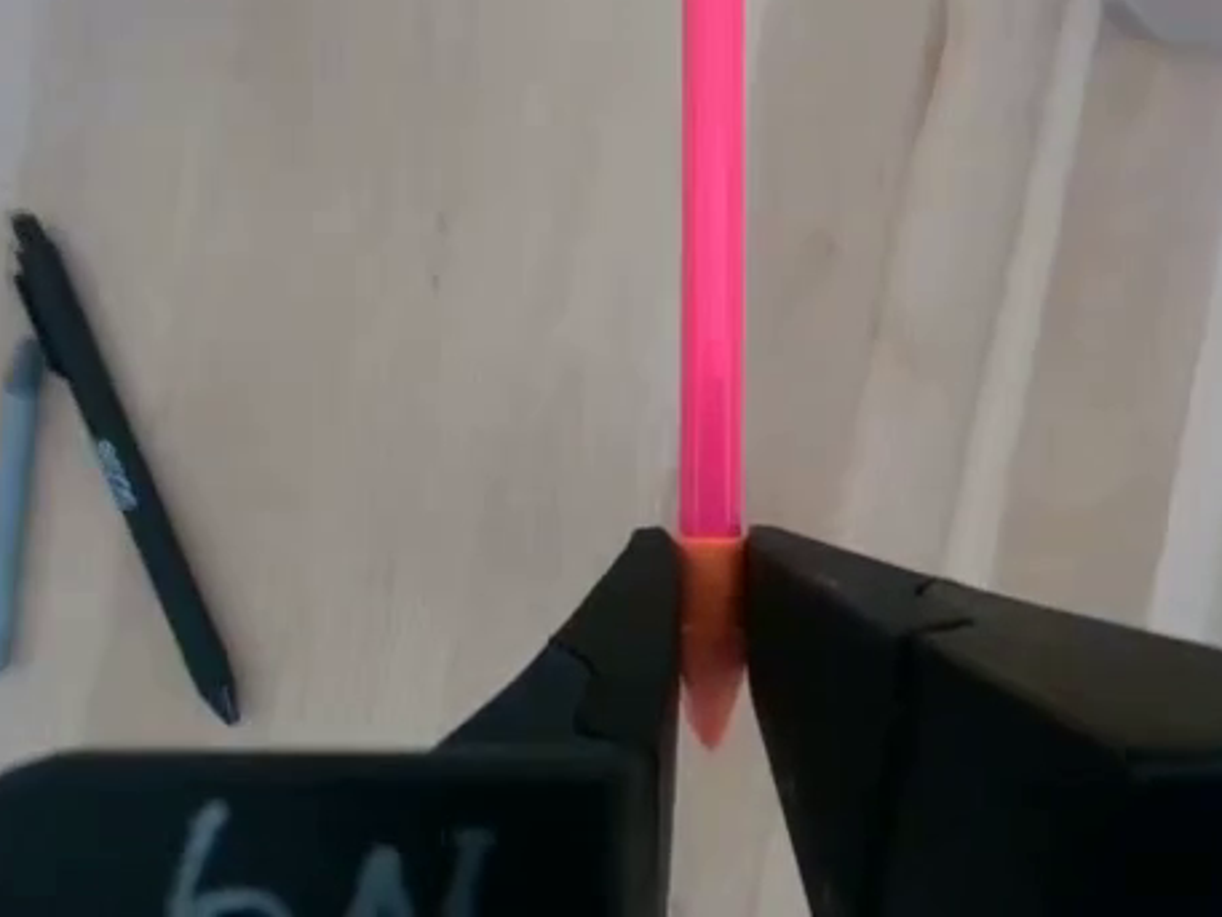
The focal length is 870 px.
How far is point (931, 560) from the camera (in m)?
0.24
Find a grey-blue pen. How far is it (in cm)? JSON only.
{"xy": [14, 450], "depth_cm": 22.7}
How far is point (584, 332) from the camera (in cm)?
23.8
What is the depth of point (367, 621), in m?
0.23
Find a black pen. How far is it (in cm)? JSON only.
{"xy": [44, 284], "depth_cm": 22.6}
